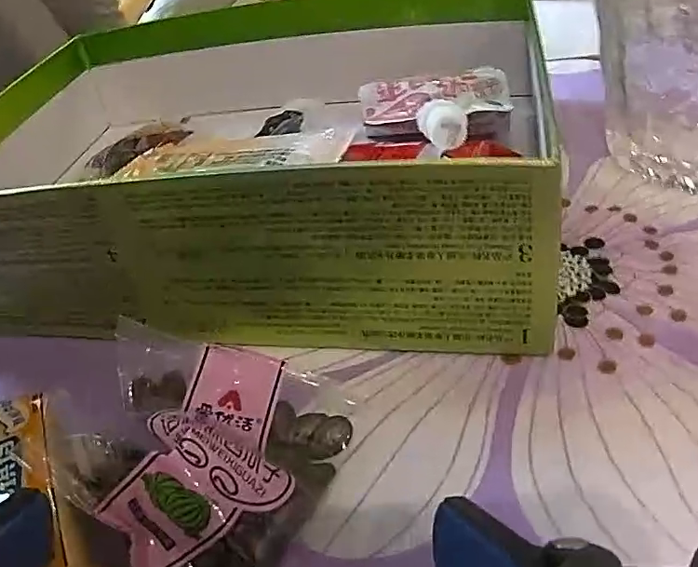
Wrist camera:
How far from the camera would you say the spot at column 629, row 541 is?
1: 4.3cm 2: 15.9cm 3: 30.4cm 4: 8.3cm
2
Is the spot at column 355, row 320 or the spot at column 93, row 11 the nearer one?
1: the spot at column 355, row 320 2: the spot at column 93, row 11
1
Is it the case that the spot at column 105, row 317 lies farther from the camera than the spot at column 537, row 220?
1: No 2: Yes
2
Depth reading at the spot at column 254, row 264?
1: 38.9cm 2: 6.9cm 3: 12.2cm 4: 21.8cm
4
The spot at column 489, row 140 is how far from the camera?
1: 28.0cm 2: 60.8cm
1
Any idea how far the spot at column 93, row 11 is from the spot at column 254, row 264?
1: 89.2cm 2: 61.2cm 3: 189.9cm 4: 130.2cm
2
